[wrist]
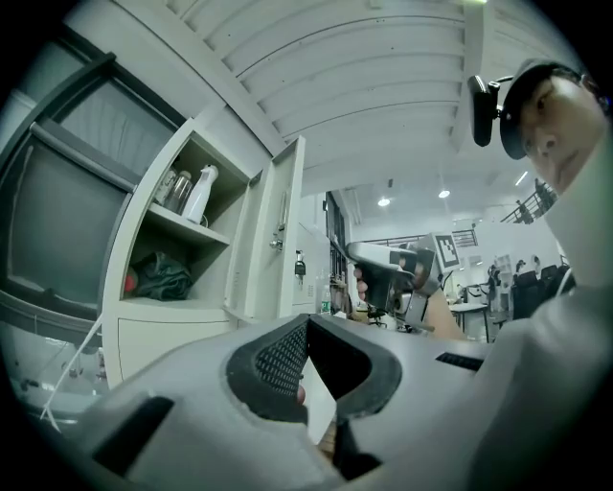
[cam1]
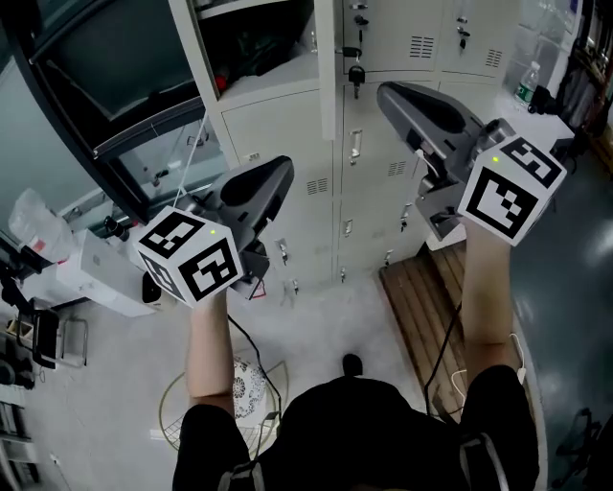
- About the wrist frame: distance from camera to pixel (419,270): 6.8 inches
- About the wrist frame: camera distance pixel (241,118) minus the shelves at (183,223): 23.9 inches
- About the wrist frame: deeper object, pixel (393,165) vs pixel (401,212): Pixel (401,212)
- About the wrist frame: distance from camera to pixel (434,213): 191.7 inches
